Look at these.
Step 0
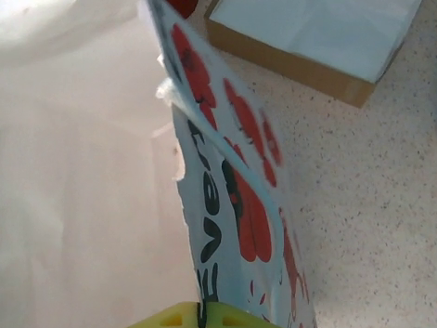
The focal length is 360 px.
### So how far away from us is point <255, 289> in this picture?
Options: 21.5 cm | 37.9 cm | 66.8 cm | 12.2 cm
12.2 cm

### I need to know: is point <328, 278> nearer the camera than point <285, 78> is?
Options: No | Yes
Yes

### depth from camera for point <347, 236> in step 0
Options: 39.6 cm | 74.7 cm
39.6 cm

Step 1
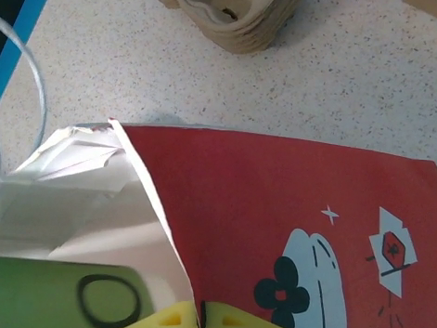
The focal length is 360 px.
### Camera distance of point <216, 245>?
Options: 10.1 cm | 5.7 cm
10.1 cm

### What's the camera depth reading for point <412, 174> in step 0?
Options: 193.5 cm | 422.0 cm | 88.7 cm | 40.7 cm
40.7 cm

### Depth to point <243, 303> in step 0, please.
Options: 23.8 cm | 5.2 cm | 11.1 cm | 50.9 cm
11.1 cm

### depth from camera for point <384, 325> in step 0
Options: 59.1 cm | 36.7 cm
36.7 cm

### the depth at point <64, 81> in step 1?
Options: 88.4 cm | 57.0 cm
57.0 cm

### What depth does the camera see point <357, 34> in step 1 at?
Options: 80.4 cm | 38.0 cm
38.0 cm

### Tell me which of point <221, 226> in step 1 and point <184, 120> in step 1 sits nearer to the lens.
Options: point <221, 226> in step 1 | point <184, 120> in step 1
point <221, 226> in step 1

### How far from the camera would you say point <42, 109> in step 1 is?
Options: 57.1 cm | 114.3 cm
57.1 cm

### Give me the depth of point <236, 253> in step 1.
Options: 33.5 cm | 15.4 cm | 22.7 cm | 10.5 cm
10.5 cm

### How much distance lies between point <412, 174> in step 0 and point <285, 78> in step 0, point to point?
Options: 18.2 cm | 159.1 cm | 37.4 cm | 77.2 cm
18.2 cm

